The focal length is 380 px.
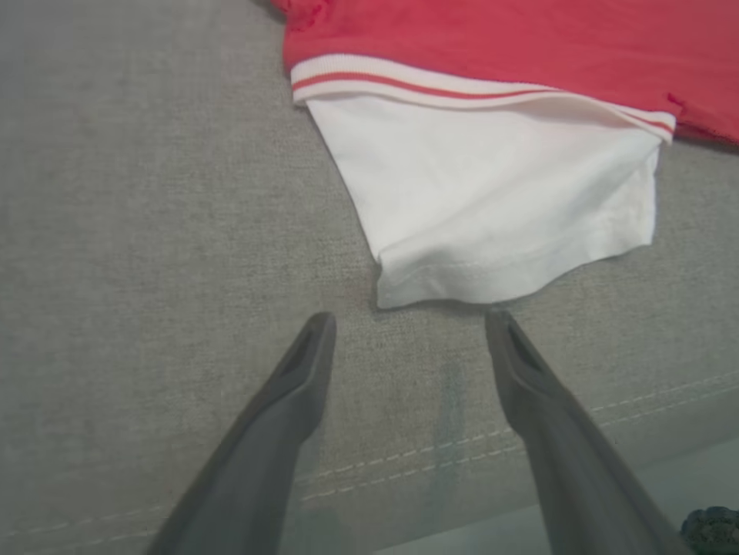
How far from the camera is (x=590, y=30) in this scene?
0.191 meters

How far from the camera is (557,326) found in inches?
5.16

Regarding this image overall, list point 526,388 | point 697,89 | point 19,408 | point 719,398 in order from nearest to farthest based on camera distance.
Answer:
point 526,388
point 19,408
point 719,398
point 697,89

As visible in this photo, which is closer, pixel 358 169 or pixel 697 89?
pixel 358 169

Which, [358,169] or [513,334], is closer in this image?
[513,334]

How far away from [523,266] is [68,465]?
141mm

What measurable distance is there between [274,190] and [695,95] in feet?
0.704

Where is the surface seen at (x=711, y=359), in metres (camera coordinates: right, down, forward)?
(0.142, 0.034, 0.137)

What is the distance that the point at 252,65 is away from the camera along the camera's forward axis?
0.152m

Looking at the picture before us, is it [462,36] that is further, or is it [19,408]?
[462,36]

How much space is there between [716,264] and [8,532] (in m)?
0.256

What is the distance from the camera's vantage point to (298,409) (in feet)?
0.254

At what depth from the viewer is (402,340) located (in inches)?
4.75

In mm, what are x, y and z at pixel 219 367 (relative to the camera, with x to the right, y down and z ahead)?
(-42, 25, 111)

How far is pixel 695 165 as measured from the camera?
16.5 centimetres

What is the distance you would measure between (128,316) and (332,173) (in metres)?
0.076

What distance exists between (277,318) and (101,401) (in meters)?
0.049

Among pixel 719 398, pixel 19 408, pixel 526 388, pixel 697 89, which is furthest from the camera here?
pixel 697 89

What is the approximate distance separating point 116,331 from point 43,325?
0.060 ft

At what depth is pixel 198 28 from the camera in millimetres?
157

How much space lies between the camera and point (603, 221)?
138 millimetres

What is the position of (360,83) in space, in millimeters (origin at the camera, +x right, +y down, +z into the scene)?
(-3, -72, 144)

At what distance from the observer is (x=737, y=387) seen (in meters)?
0.138
